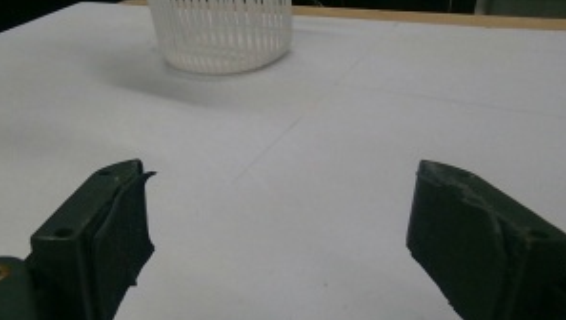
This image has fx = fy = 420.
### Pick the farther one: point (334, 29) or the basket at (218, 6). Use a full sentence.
Of point (334, 29) and the basket at (218, 6), the camera is farther from point (334, 29).

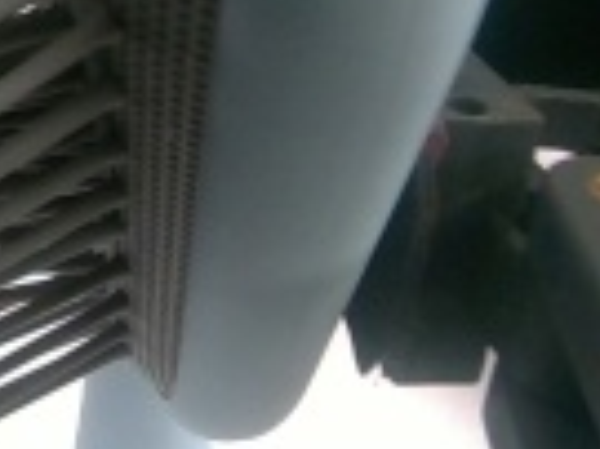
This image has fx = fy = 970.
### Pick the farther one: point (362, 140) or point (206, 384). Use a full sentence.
Of point (362, 140) and point (206, 384), the camera is farther from point (206, 384).

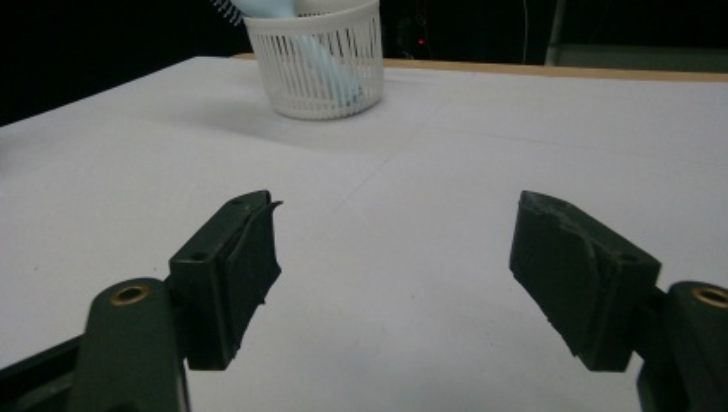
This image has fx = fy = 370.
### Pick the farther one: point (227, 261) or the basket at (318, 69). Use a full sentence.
Of point (227, 261) and the basket at (318, 69), the camera is farther from the basket at (318, 69).

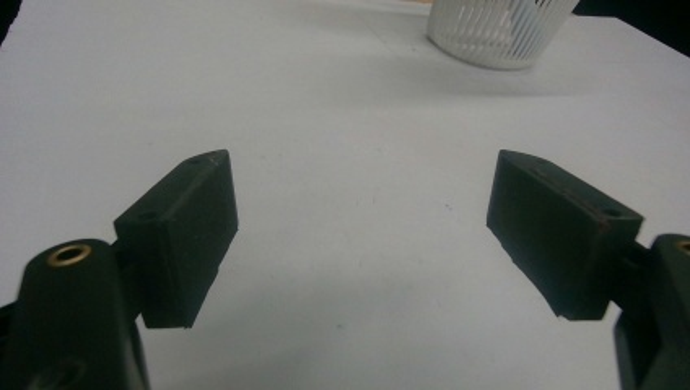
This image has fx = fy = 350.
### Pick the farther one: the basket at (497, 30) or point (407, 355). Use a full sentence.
Of the basket at (497, 30) and point (407, 355), the camera is farther from the basket at (497, 30).

